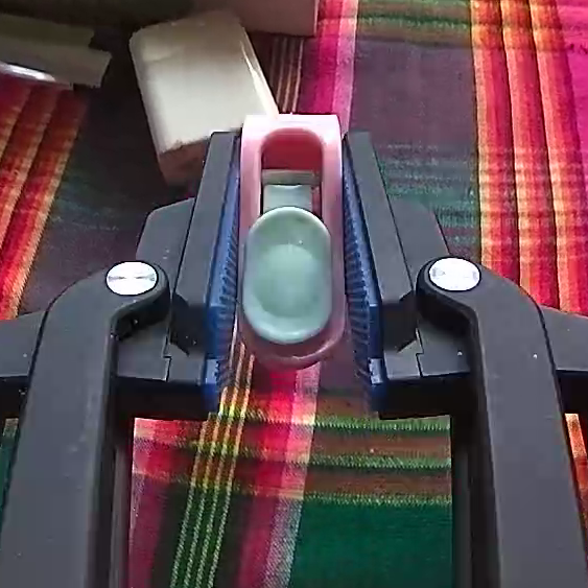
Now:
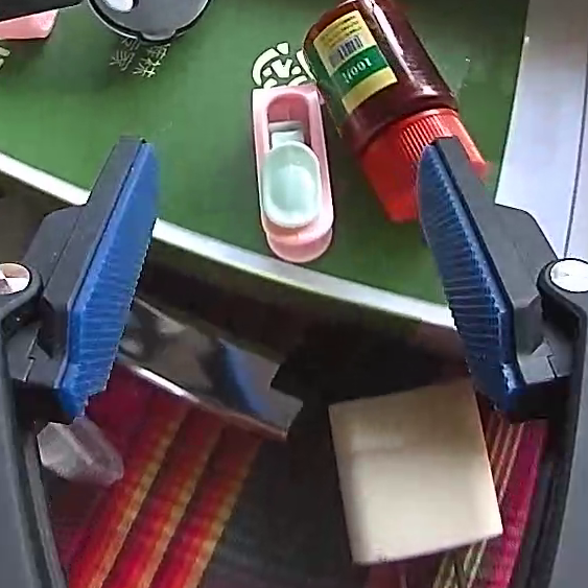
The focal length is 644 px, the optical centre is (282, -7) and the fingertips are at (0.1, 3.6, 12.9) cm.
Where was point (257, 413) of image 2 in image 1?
[78, 74]
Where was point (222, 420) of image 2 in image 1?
[52, 90]
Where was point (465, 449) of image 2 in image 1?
[239, 56]
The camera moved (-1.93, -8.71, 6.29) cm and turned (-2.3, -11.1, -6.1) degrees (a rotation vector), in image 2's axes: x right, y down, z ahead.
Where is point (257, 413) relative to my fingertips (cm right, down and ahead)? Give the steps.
In image 1: (78, 74)
Lens distortion: too large to triangulate
Estimated depth ≈ 12.6 cm
Right of the camera ≈ -0.6 cm
Down from the camera ≈ 9.7 cm
From the fingertips = (right, down, depth) − fingertips = (-0.6, 9.7, 12.6) − (0.1, 3.6, 12.9) = (-0.7, 6.1, -0.3) cm
Between the fingers? no
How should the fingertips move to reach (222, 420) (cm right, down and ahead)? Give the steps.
In image 1: (52, 90)
Lens distortion: too large to triangulate
Estimated depth ≈ 13.3 cm
Right of the camera ≈ -1.5 cm
Down from the camera ≈ 10.6 cm
From the fingertips = (right, down, depth) − fingertips = (-1.5, 10.6, 13.3) − (0.1, 3.6, 12.9) = (-1.6, 7.0, 0.4) cm
Between the fingers? no
